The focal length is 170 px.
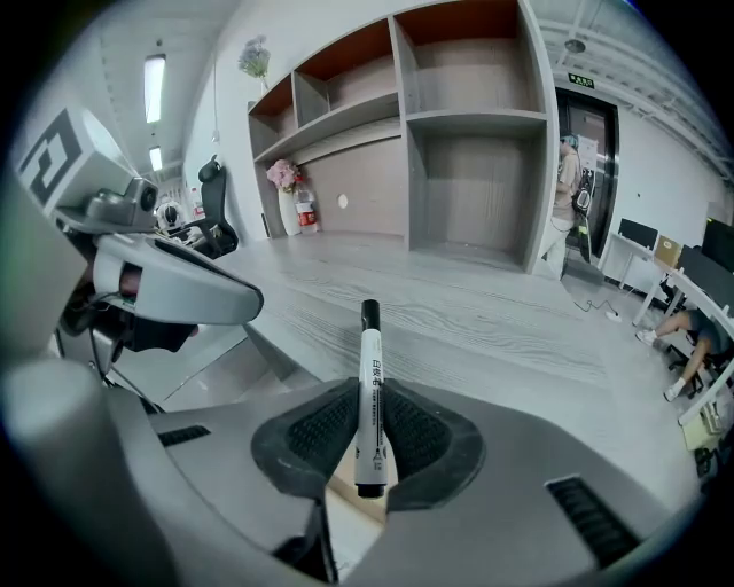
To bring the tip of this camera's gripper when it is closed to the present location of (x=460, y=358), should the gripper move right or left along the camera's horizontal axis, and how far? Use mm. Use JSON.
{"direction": "right", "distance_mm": 85}

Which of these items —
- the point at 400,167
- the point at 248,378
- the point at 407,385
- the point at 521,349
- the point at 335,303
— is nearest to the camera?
the point at 407,385

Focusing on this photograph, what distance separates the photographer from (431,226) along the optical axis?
440 mm

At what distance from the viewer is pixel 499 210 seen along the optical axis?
1.069 ft

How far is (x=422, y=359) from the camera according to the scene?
13.9 centimetres

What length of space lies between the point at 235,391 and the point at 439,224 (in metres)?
1.216

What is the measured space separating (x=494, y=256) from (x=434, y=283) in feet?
0.680

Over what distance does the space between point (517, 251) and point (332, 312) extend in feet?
1.393

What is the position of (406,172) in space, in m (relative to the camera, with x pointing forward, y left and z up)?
(0.294, -0.072, 0.238)

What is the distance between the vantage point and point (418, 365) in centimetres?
13.4

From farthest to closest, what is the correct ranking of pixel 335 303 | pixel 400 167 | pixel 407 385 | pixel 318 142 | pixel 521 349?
pixel 318 142
pixel 400 167
pixel 335 303
pixel 521 349
pixel 407 385

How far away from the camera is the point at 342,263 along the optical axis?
1.131 feet

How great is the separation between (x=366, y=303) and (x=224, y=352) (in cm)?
94.1

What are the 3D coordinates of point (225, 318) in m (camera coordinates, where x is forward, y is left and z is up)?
(0.087, 0.088, -0.015)

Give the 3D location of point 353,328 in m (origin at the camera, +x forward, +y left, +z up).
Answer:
(0.179, 0.017, -0.036)

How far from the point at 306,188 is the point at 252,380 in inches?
40.58

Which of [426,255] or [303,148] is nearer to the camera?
[426,255]

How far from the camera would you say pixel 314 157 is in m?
0.504

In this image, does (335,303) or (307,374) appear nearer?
(307,374)

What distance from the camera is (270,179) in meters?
0.557

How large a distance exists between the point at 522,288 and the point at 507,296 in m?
0.048

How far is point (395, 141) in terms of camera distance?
37.1 cm

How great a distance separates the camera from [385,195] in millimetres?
471

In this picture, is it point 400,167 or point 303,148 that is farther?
point 303,148

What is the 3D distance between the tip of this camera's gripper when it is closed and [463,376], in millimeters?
83

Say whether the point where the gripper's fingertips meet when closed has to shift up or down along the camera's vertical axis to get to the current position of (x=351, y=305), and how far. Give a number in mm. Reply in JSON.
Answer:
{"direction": "up", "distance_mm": 39}

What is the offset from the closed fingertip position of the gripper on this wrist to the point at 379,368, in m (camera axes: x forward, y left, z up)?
(0.011, -0.014, 0.000)
